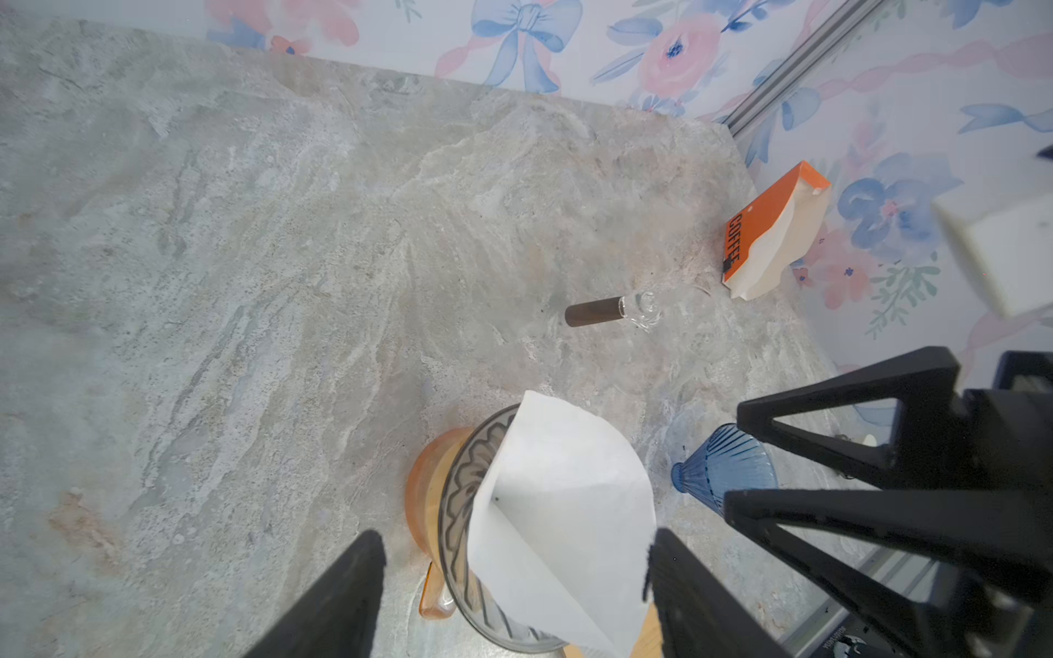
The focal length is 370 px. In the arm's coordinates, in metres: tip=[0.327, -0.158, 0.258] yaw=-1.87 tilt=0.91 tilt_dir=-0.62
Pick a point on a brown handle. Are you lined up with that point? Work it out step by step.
Brown handle: pixel (605, 309)
Where the gripper would land if lowered straight down: (439, 525)
Error right in the image ~ 0.164 m
Error up in the image ~ 0.170 m
Image right, in the arm's axes = (cos(yaw), sin(yaw)) = (cos(-1.87), sin(-1.87)) = (-0.295, -0.956)
Image up, in the arm's axes = (-sin(yaw), cos(yaw)) = (0.956, -0.295)
Move = error right * image right + error up * image up = 0.164 * (-0.295, -0.956) + 0.170 * (0.956, -0.295) = (0.114, -0.207) m
Goal = tip + move = (0.327, -0.158) + (0.114, -0.207) = (0.441, -0.365) m
Length of the move = sqrt(0.114**2 + (-0.207)**2) = 0.236 m
Lined up (within 0.02 m)? 0.236 >= 0.02, so no
